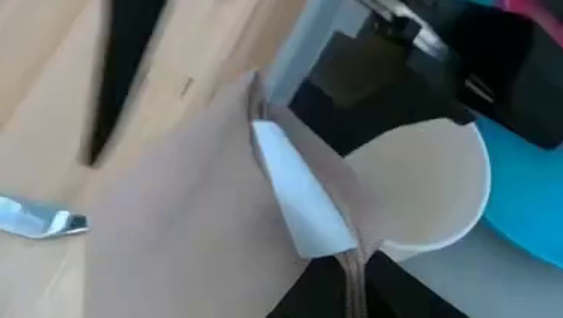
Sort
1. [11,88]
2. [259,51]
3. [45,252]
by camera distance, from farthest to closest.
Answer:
[259,51]
[11,88]
[45,252]

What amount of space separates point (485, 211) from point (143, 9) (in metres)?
0.240

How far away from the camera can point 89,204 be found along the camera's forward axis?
28.6cm

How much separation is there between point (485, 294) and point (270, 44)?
0.220 m

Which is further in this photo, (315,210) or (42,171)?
(42,171)

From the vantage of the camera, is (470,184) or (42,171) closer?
(470,184)

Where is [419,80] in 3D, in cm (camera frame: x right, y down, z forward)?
(3.9, -2.2, 13.7)

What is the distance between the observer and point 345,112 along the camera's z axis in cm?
14.7

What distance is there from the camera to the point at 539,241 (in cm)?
30.5

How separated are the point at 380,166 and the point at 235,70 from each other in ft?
0.408

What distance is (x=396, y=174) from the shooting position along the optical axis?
258 mm

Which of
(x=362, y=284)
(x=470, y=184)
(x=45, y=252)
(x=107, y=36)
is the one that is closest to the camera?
(x=362, y=284)

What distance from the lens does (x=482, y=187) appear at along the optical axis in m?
0.228

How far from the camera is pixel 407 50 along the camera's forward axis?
0.466ft

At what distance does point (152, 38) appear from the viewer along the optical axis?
125 millimetres

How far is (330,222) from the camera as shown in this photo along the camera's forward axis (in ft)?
0.350

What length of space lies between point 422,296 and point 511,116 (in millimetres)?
85

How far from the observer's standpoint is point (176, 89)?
0.320 meters

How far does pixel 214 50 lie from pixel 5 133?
0.135 meters

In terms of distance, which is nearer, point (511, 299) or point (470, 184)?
point (470, 184)

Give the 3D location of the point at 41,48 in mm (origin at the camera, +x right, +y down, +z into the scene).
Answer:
(-148, -67, 314)

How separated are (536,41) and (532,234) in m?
0.209

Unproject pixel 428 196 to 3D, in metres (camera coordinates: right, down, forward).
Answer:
(0.075, 0.019, 0.243)
